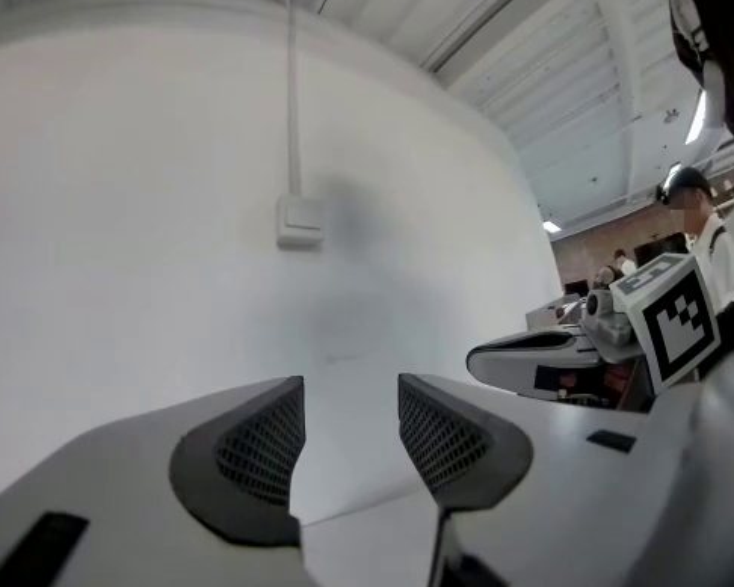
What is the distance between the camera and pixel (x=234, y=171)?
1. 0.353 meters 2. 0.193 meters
1.
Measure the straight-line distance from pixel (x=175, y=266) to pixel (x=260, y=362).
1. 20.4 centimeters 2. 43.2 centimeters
1.
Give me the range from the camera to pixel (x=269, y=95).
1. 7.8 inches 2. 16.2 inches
2.
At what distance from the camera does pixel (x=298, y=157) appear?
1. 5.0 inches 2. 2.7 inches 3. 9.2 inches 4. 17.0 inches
4.
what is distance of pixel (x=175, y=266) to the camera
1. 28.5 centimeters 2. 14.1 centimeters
1.
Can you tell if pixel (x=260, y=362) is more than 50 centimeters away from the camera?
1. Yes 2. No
2.
